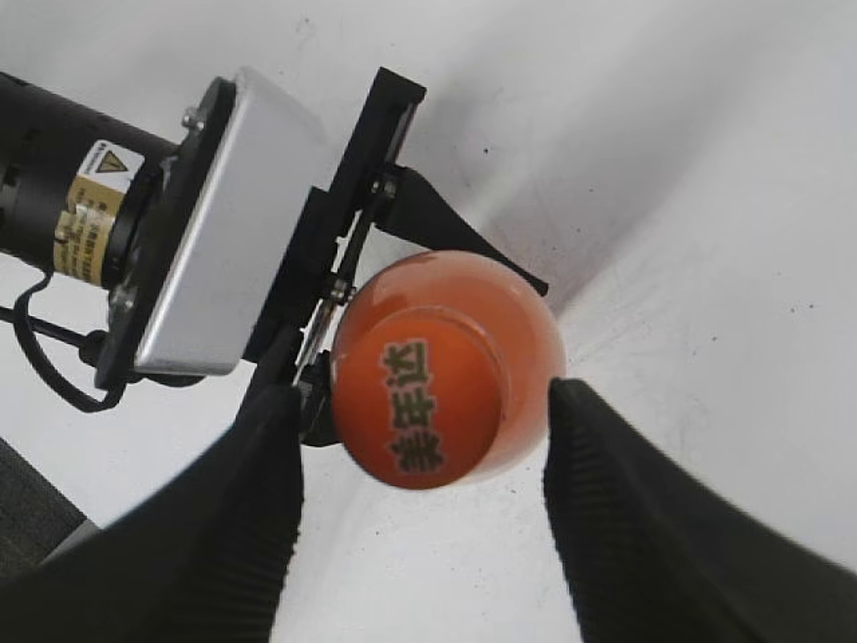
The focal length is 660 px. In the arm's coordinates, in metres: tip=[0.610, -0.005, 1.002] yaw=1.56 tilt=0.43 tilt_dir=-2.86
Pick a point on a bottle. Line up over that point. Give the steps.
Bottle: at (447, 354)
Going straight down, the gripper lands at: (425, 434)
Error right in the picture: about 0.006 m
Error up in the picture: about 0.016 m
Picture right, in the arm's axes = (cos(yaw), sin(yaw)) = (cos(1.56), sin(1.56)) = (0.011, 1.000)
Picture up, in the arm's axes = (-sin(yaw), cos(yaw)) = (-1.000, 0.011)
Move = error right * picture right + error up * picture up = 0.006 * (0.011, 1.000) + 0.016 * (-1.000, 0.011) = (-0.016, 0.006) m
Target = tip + move = (0.610, -0.005) + (-0.016, 0.006) = (0.594, 0.001) m
Length of the move = sqrt((-0.016)^2 + 0.006^2) = 0.017 m
Lined up already (within 0.02 m)? 0.017 < 0.02, so yes
